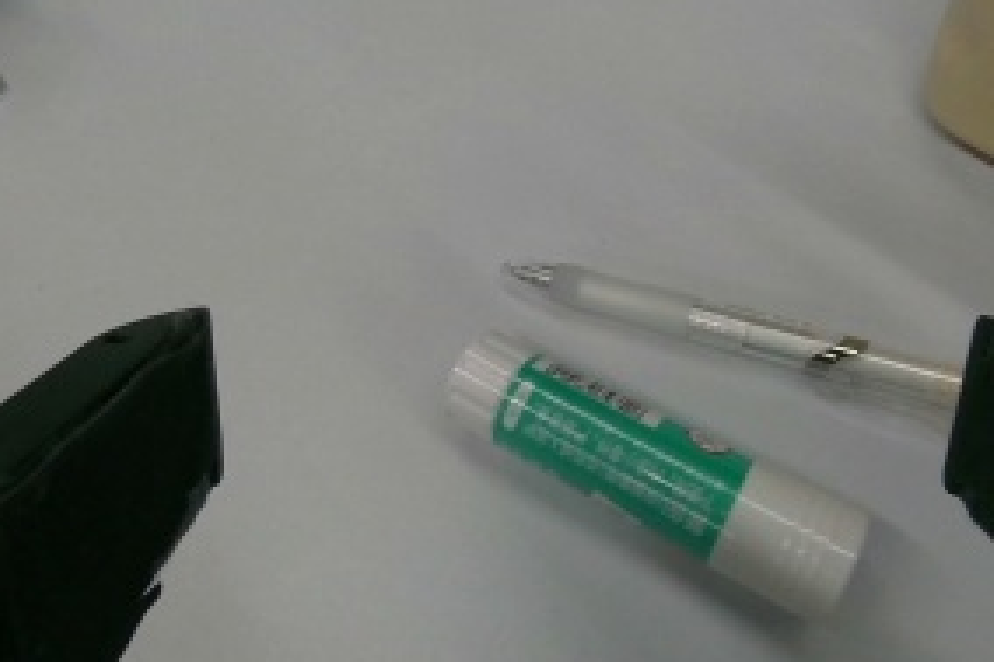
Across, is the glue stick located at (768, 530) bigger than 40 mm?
no
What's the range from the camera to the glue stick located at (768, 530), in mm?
156 mm
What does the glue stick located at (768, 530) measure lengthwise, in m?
0.096 m
